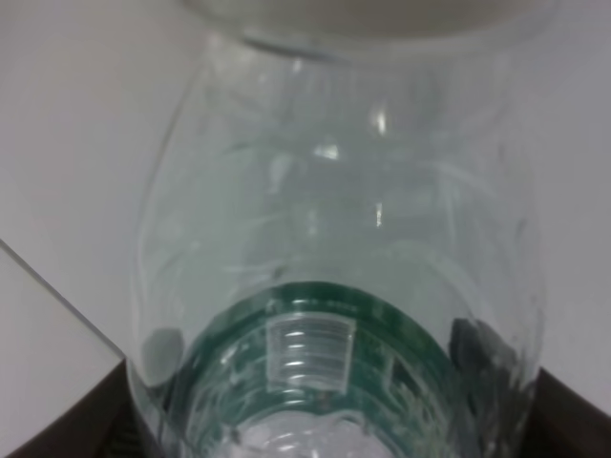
the spot at pixel (x=33, y=329) observed depth: 0.316 meters
the spot at pixel (x=91, y=252) z-depth: 0.291 meters
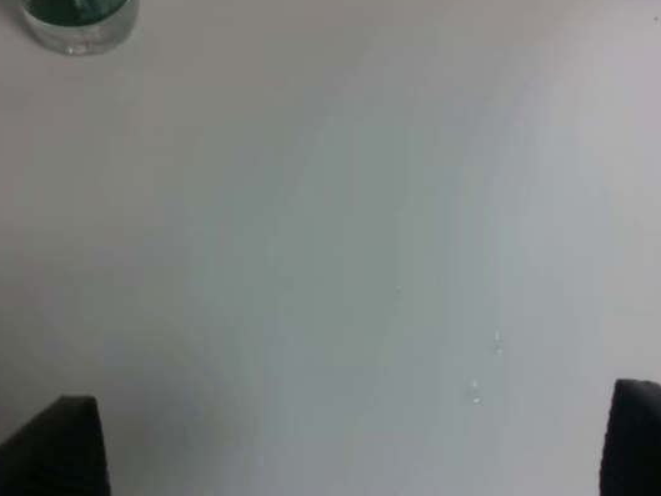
the spot at pixel (x=230, y=477) observed depth: 0.306 meters
the spot at pixel (x=205, y=19) z-depth: 0.420 meters
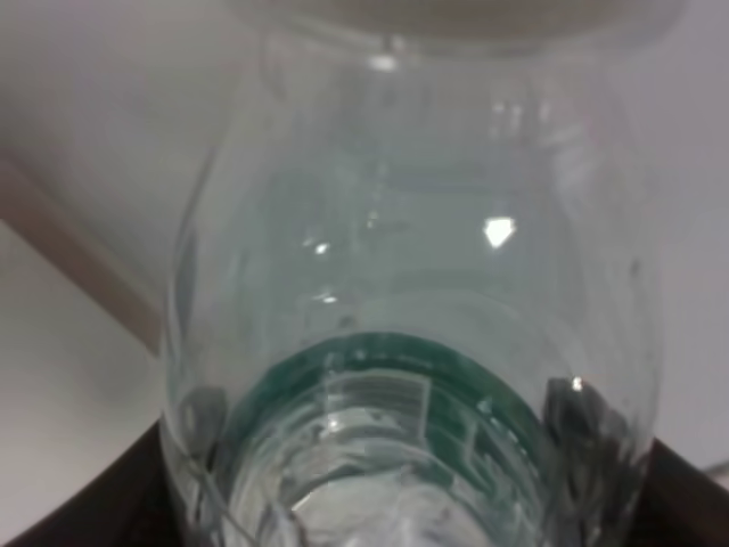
the spot at pixel (x=71, y=139) observed depth: 0.375 meters
the spot at pixel (x=30, y=70) z-depth: 0.374 meters
